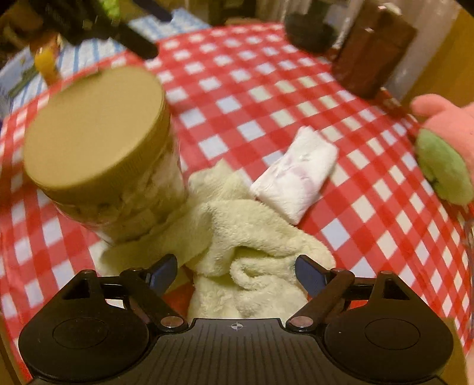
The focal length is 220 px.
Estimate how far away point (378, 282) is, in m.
0.07
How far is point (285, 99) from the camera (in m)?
0.30
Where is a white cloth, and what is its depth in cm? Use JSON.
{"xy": [290, 185], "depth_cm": 20.8}
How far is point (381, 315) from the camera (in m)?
0.05
